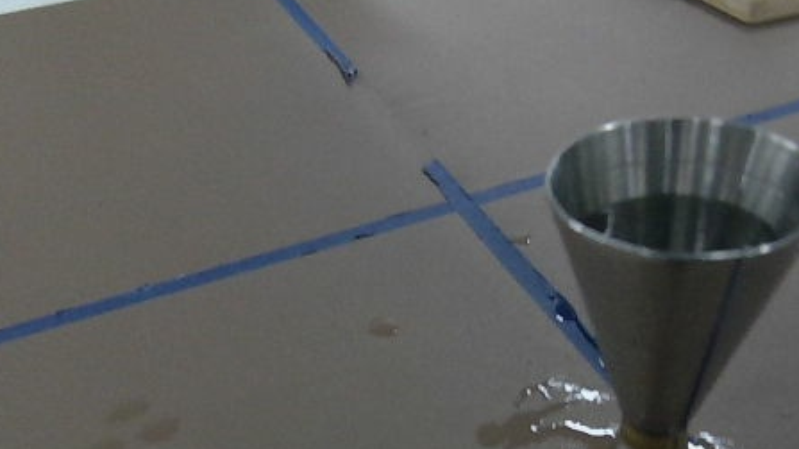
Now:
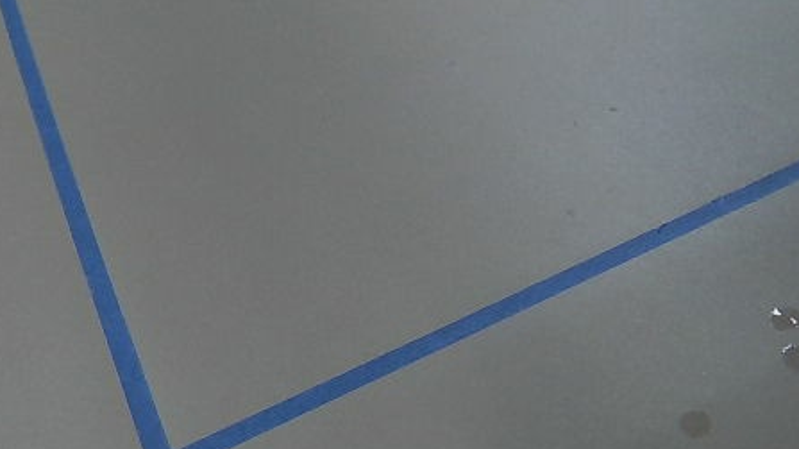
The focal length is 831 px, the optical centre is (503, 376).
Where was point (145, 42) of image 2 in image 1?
out of view
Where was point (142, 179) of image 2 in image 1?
out of view
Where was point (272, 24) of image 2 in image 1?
out of view
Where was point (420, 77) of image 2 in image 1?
out of view
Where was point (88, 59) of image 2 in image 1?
out of view
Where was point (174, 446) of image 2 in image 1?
out of view
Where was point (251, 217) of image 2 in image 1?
out of view
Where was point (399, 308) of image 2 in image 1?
out of view
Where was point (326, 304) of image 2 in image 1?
out of view
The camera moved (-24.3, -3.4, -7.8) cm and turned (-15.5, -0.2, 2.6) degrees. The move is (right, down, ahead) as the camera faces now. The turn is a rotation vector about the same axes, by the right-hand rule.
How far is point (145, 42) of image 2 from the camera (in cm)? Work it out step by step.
Match in image 1: out of view, so can't triangulate
Depth ≈ 47.3 cm
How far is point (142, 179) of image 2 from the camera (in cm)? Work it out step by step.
Match in image 1: out of view, so can't triangulate
Depth ≈ 41.7 cm
